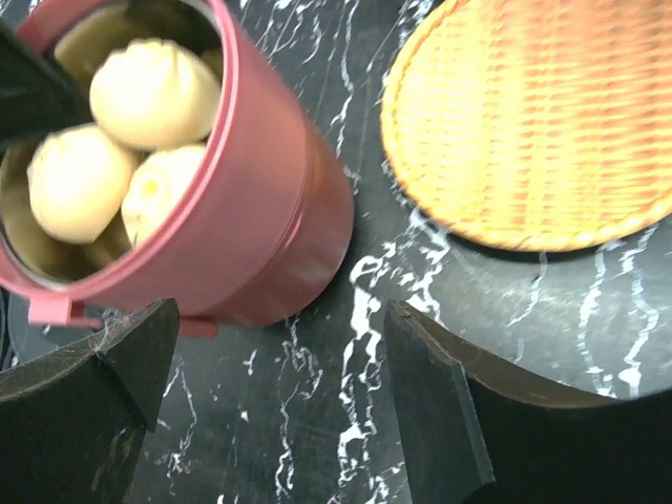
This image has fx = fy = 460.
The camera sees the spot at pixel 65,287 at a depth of 15.9 cm.
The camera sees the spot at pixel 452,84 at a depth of 28.8 cm.
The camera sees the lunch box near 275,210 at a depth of 19.2 cm.
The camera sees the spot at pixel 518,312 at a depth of 25.9 cm.
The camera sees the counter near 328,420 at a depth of 27.8 cm.
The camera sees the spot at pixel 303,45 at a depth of 35.2 cm.
